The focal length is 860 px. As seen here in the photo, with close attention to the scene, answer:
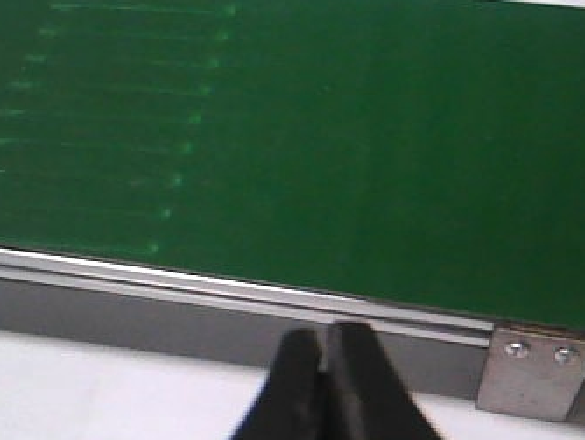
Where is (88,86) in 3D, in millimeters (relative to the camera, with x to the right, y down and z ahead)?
(-81, -53, 344)

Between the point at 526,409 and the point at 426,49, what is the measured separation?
0.14 metres

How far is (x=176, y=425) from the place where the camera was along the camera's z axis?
34.3cm

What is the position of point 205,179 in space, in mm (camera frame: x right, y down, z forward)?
(-32, -15, 317)

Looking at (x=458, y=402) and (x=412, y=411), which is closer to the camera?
(x=412, y=411)

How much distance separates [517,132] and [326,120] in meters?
0.07

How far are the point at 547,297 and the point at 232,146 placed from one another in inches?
4.95

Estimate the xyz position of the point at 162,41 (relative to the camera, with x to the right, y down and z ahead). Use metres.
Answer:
(-0.054, -0.074, 0.355)

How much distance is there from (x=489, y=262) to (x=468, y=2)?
0.405 feet

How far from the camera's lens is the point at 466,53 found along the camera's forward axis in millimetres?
341

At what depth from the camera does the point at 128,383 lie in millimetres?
353

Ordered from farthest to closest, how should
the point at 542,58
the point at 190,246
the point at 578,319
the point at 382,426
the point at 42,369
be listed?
the point at 42,369 > the point at 542,58 > the point at 190,246 > the point at 578,319 > the point at 382,426

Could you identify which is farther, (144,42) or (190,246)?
(144,42)

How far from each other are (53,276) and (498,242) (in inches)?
6.15

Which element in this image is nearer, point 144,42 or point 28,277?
point 28,277

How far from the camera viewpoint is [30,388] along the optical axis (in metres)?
0.35

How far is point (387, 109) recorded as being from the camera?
32.9 cm

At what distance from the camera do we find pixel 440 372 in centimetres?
32.5

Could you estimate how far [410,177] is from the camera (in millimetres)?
312

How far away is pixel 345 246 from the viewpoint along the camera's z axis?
0.30 m

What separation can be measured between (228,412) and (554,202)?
0.15 meters

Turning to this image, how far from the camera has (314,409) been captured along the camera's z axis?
92 millimetres

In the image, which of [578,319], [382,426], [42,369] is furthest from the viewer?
[42,369]
